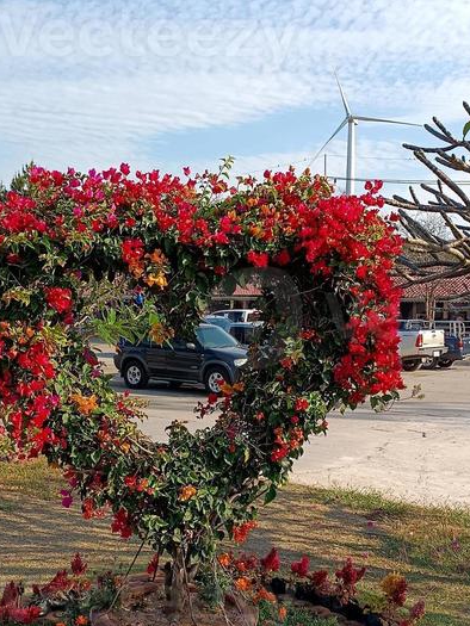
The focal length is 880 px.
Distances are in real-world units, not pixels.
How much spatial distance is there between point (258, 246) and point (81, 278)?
82 cm

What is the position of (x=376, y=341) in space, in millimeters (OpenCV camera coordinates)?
(652, 134, 4095)

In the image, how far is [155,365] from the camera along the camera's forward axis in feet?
58.1

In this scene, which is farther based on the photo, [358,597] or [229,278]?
[358,597]

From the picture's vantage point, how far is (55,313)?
3912mm

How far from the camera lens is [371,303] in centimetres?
413

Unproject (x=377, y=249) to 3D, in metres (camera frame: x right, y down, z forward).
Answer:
(0.64, -0.29, 4.03)

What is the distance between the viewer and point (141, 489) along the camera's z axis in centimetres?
400

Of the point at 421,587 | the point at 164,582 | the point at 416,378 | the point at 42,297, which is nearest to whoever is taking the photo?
the point at 42,297

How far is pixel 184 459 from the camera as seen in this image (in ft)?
13.6

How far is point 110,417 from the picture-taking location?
403 cm

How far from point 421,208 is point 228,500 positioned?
166 cm

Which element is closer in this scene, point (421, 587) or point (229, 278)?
point (229, 278)

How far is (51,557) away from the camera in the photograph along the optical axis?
6.39 meters

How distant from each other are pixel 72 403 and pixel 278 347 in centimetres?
102

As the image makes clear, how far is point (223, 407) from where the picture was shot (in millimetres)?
4417

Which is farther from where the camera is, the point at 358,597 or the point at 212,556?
the point at 358,597

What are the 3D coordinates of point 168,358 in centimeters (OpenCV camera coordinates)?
(-133, 91, 1747)

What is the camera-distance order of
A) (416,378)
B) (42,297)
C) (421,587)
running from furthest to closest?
(416,378), (421,587), (42,297)

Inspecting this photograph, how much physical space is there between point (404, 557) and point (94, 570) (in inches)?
89.4

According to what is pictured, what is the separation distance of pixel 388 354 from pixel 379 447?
7598mm

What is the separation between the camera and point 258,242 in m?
4.02

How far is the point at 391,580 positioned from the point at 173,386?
45.4 feet
